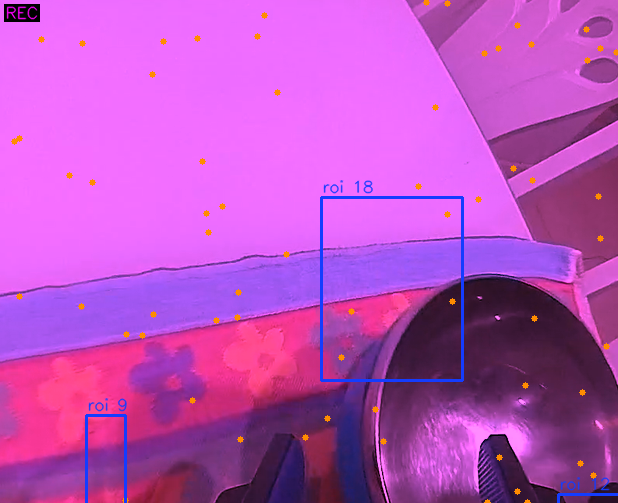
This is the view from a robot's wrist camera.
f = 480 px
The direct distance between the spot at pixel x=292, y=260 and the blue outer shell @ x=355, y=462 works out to 111 millimeters.
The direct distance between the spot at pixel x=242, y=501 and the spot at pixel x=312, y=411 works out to 96 millimeters.
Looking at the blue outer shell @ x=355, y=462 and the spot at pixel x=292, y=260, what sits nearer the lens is the blue outer shell @ x=355, y=462.
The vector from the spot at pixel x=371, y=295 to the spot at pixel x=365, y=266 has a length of 15 millimeters.
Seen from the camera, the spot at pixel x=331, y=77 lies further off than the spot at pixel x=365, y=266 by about 77 millimeters.
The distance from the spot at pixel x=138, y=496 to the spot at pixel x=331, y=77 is 264 millimeters.
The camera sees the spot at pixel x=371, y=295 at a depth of 219 millimeters.
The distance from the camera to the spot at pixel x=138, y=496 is 145 millimeters.
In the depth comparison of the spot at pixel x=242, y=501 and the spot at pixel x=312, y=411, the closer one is the spot at pixel x=242, y=501.
